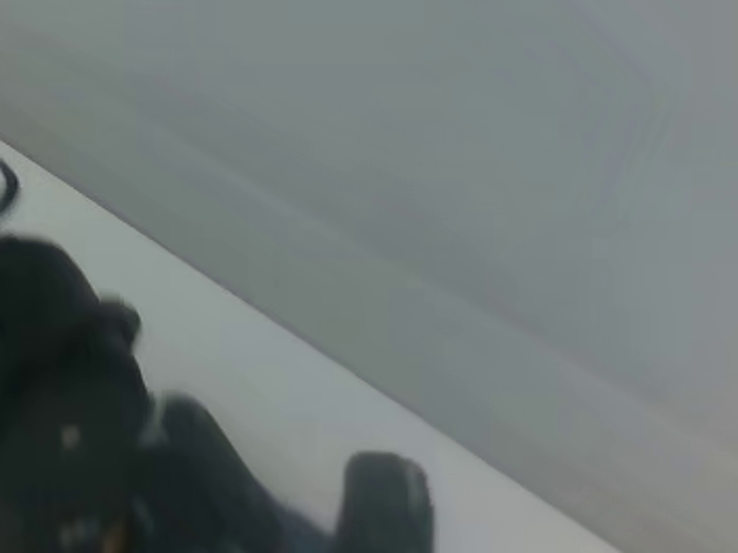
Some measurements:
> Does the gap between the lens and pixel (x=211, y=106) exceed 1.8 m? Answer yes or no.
no
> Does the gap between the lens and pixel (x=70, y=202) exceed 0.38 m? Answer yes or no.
yes
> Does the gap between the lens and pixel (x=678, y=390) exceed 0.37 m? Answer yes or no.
yes
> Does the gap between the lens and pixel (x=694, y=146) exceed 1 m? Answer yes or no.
no
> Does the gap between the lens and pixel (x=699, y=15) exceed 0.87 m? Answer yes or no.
no
